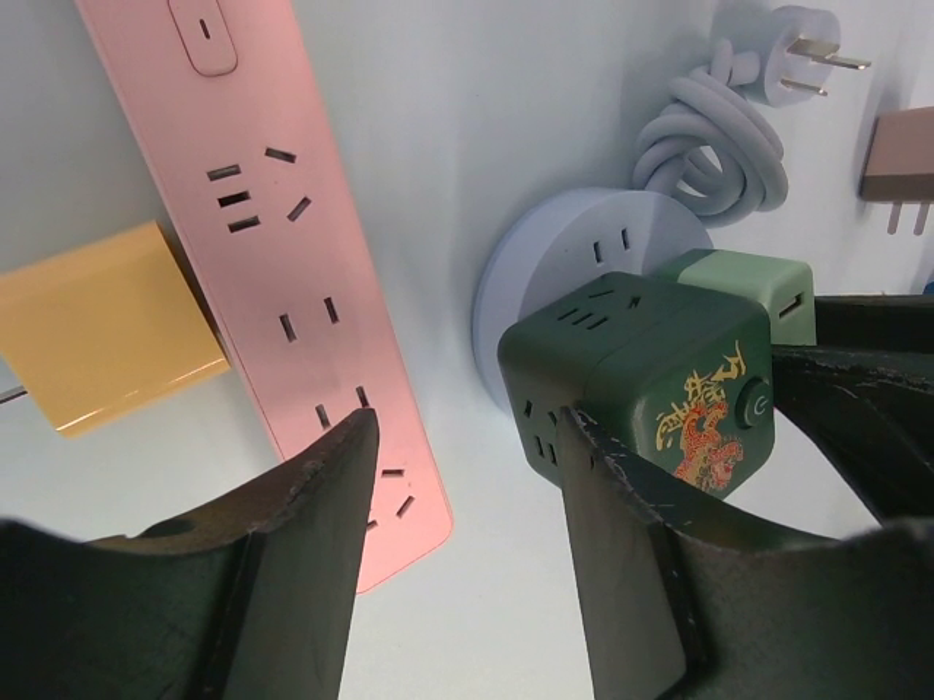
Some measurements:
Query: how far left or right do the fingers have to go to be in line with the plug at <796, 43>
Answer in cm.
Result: right: 13.0 cm
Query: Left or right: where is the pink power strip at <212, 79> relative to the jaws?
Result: left
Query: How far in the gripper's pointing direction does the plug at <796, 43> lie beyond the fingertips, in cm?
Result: 15.4 cm
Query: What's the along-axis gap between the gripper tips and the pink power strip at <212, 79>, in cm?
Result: 5.1 cm
